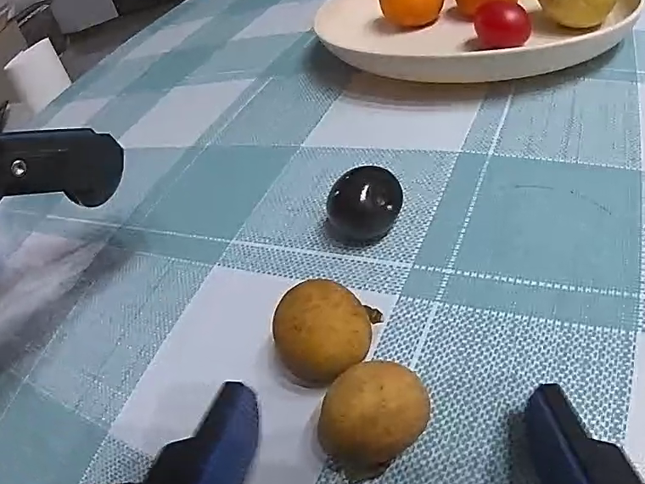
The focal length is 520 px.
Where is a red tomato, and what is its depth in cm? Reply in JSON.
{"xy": [501, 22], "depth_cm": 26.3}
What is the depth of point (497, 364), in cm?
15.5
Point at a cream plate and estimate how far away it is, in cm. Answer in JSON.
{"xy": [355, 30], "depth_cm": 32.4}
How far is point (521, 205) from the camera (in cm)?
20.0
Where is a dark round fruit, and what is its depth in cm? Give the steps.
Pixel: (364, 206)
Edges: (364, 166), (364, 242)
Size in the image = 242 − 166 = 76 px
Physical size ≈ 2.9 cm
Depth = focal length × physical size ÷ size in the image = 520 × 2.9 ÷ 76 = 19.8 cm
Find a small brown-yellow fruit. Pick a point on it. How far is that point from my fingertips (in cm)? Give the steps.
Where the fingertips would meet: pixel (396, 412), depth ≈ 12.9 cm
Small brown-yellow fruit: pixel (322, 325), depth ≈ 14.7 cm
Forward = object depth − fingertip depth = 14.7 − 12.9 = 1.8 cm
Right of the fingertips ≈ -2.1 cm
Down from the fingertips ≈ -2.0 cm
Straight-line distance = √(forward² + right² + down²) = √(1.8² + (-2.1)² + (-2.0)²) = 3.4 cm
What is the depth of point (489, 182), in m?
0.212
